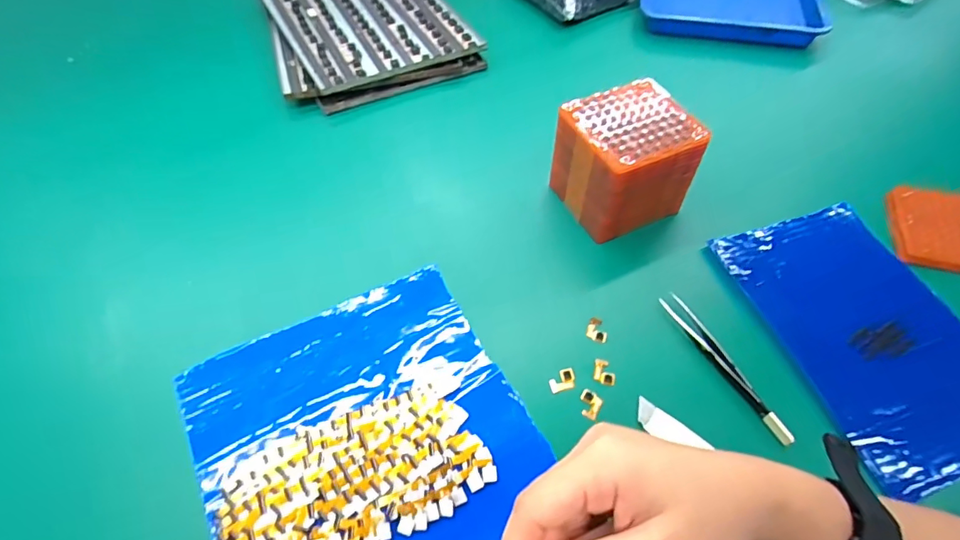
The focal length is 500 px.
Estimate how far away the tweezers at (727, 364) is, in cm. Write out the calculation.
Opposite edges: (665, 300), (793, 444)
True size across the line of sight ≈ 13.6 cm
Size in pixels = √((793 - 665)² + (444 - 300)²) = 193 px
Distance = focal length × true size / size in pixels = 500 × 13.6 / 193 = 35.2 cm
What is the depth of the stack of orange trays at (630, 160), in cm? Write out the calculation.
Opposite edges: (630, 82), (630, 231)
True size across the line of sight ≈ 12.4 cm
Size in pixels = 231 - 82 = 149 px
Distance = focal length × true size / size in pixels = 500 × 12.4 / 149 = 41.6 cm
